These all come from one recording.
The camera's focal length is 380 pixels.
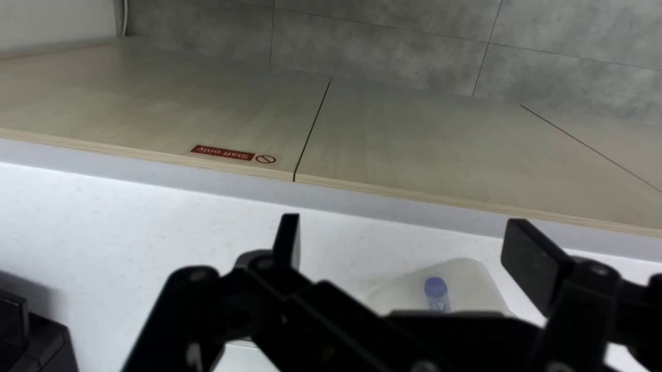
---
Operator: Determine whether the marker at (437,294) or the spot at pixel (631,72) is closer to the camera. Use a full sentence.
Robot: Of the marker at (437,294) and the spot at pixel (631,72), the one in front from the camera's view is the marker at (437,294).
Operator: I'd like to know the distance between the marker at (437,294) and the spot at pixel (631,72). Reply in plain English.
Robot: Straight-line distance, the marker at (437,294) to the spot at pixel (631,72): 45.1 inches.
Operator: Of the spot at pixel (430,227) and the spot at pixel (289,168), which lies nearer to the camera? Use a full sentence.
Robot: Comparing how far the spot at pixel (430,227) and the spot at pixel (289,168) are from the camera, the nearer is the spot at pixel (430,227).
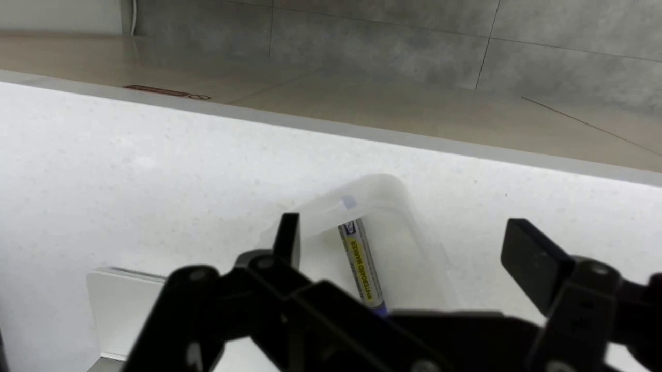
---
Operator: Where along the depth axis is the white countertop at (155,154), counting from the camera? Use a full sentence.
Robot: The camera depth at the white countertop at (155,154) is 12.0 inches.
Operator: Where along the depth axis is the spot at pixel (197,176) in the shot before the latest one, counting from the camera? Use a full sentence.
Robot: The range from the camera to the spot at pixel (197,176) in the shot before the latest one is 13.3 inches.
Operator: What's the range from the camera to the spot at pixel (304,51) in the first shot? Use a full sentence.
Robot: The camera depth at the spot at pixel (304,51) in the first shot is 43.4 inches.
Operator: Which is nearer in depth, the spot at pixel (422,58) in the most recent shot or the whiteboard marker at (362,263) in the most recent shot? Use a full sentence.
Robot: Of the spot at pixel (422,58) in the most recent shot and the whiteboard marker at (362,263) in the most recent shot, the lower depth value goes to the whiteboard marker at (362,263) in the most recent shot.
